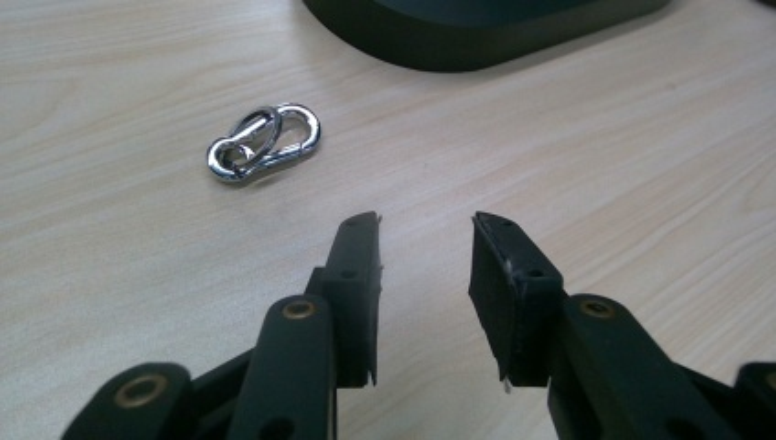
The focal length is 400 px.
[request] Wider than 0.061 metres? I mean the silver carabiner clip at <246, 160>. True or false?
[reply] false
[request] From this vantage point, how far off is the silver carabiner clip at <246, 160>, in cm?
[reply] ~15.9 centimetres
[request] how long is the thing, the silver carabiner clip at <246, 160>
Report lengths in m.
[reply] ~0.047 metres
